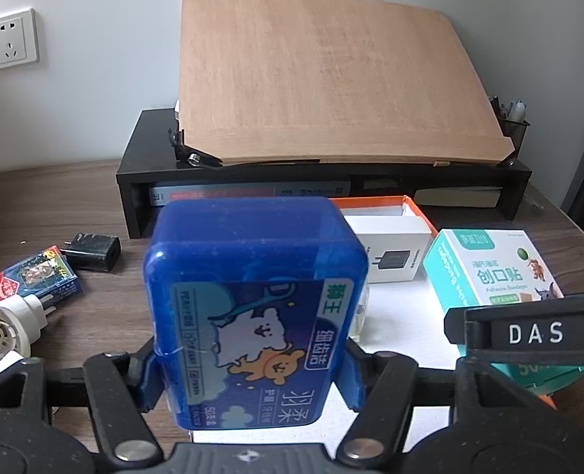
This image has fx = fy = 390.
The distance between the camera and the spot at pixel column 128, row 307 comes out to 11.9 inches.
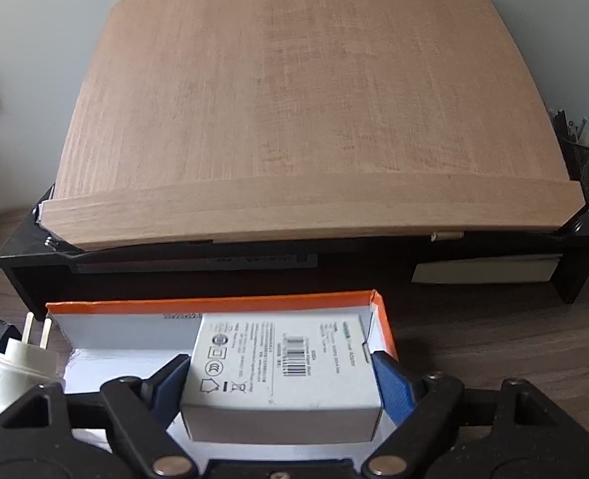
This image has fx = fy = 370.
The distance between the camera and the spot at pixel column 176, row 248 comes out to 8.4 inches.
